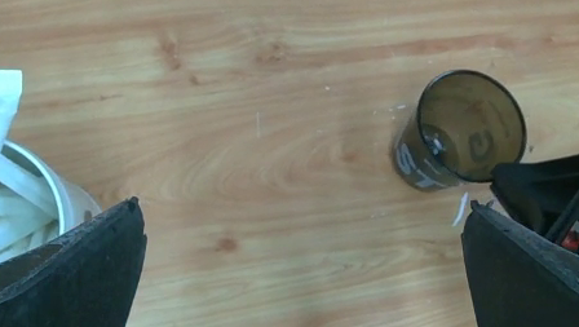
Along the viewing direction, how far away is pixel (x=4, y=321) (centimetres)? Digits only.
8.1

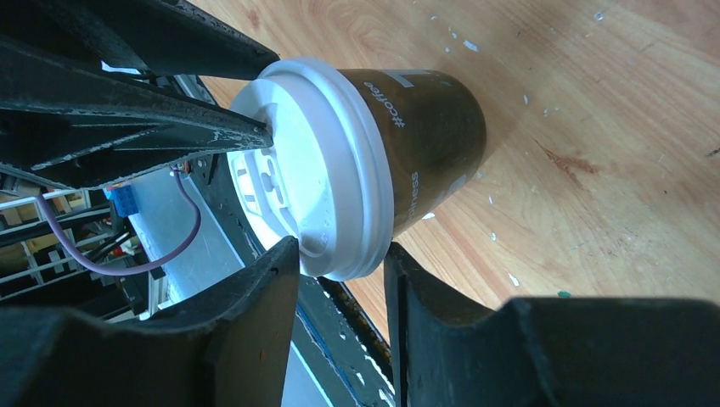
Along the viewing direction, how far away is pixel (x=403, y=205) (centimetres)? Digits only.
13.3

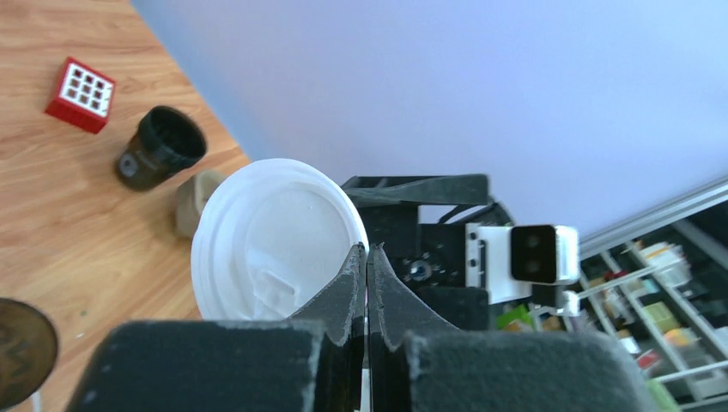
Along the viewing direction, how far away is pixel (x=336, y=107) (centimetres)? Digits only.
79.2

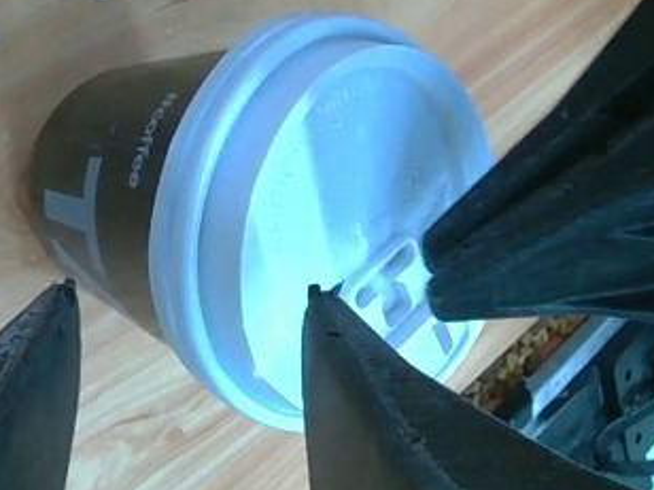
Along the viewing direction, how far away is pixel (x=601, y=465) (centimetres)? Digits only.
47.4

